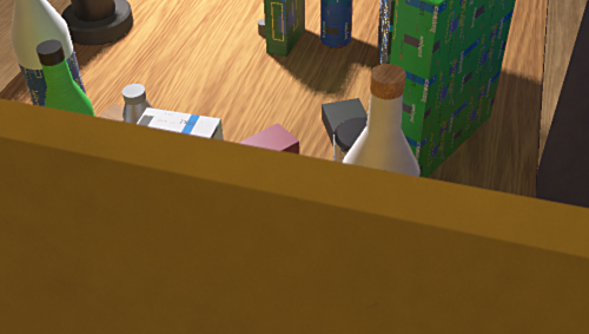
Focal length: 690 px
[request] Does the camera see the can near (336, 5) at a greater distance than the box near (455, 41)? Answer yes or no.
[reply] yes
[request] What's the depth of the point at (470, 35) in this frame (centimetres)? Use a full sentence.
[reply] Looking through the camera, the point at (470, 35) is about 83.2 centimetres away.
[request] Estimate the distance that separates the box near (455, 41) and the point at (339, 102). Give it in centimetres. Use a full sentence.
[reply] Taking depth into account, the box near (455, 41) and the point at (339, 102) are 24.7 centimetres apart.
